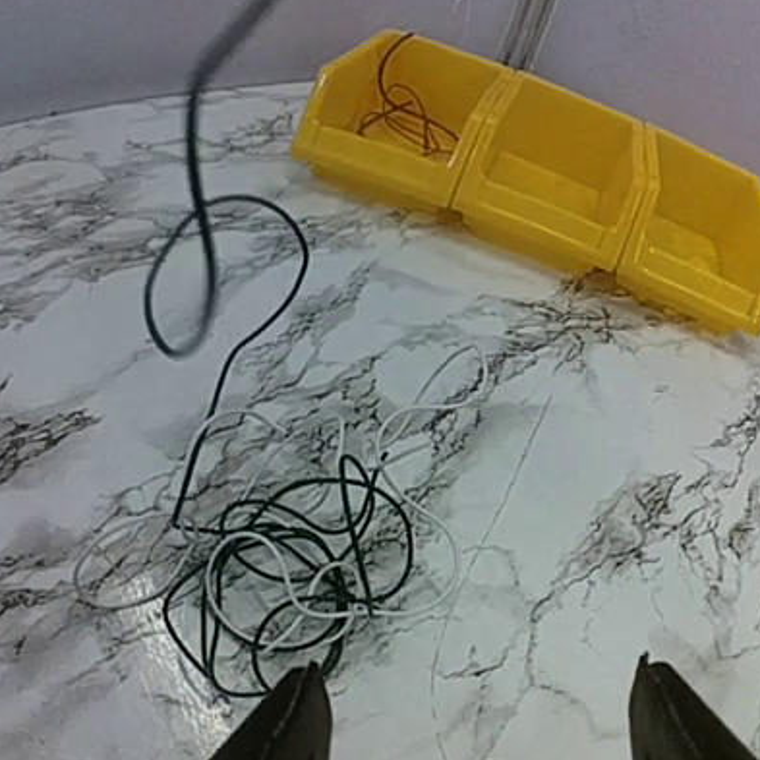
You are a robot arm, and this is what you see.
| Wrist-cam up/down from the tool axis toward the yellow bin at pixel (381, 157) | up |
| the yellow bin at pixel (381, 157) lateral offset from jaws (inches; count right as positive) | -2.6 |
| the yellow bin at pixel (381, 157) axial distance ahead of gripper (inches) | 15.2 |
